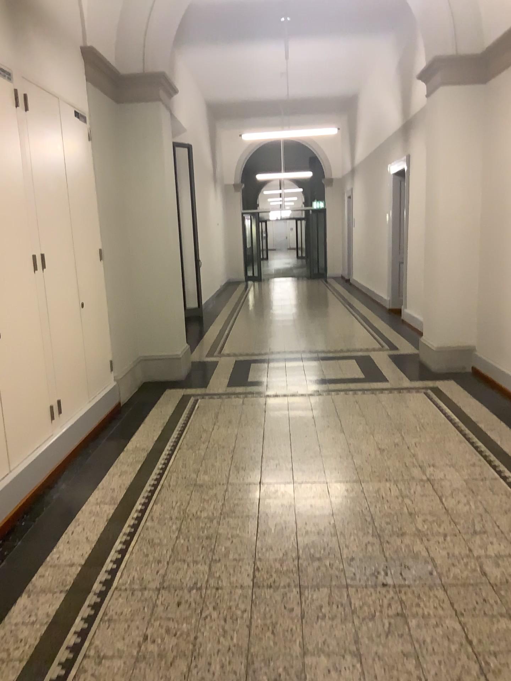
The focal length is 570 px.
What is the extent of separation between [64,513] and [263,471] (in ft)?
4.04

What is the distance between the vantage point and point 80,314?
4348 millimetres

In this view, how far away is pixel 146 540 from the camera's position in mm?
2869

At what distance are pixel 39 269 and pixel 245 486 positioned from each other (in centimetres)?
188

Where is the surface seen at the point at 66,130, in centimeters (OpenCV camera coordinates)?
(-136, -147, 411)

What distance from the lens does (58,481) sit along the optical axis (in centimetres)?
361

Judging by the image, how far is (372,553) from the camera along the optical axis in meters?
2.68

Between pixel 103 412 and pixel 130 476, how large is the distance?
1341 mm

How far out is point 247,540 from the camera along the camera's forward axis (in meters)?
2.84

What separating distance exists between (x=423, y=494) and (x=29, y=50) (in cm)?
358

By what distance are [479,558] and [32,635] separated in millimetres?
1951

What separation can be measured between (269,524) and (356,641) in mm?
936

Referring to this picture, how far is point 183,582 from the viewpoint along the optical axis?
2.50 meters

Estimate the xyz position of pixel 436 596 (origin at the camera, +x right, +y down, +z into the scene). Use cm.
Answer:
(76, 110, 236)

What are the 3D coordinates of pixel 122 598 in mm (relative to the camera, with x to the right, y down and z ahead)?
(-562, 1131, 2408)

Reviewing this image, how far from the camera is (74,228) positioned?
425 cm

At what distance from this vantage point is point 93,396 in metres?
4.61

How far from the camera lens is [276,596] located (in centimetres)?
239
